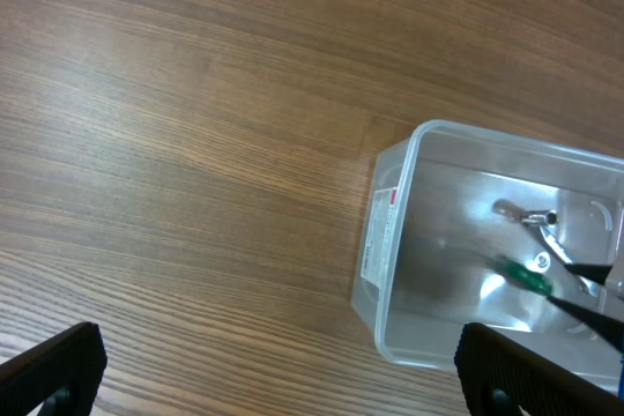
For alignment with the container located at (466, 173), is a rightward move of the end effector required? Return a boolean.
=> true
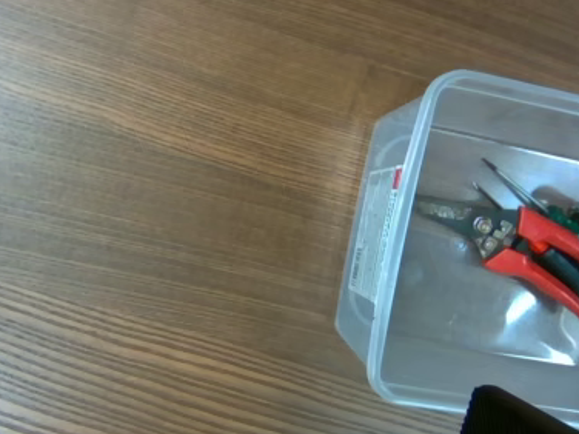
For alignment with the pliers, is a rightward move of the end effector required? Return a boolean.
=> true
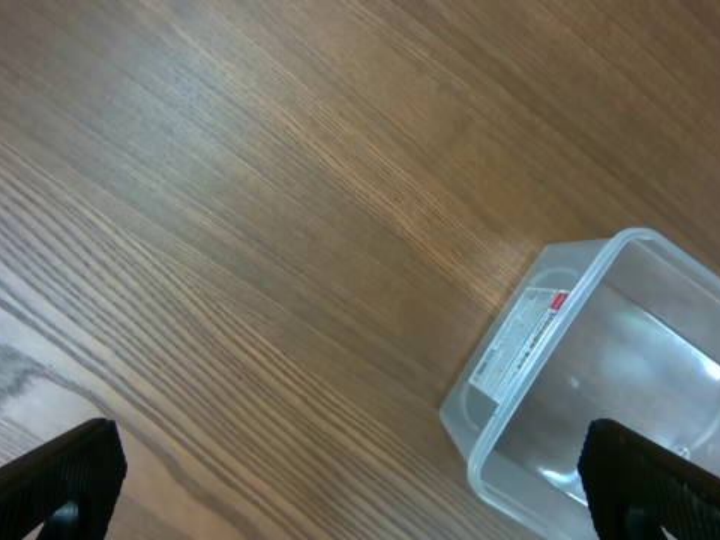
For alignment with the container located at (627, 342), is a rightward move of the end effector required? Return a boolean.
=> true
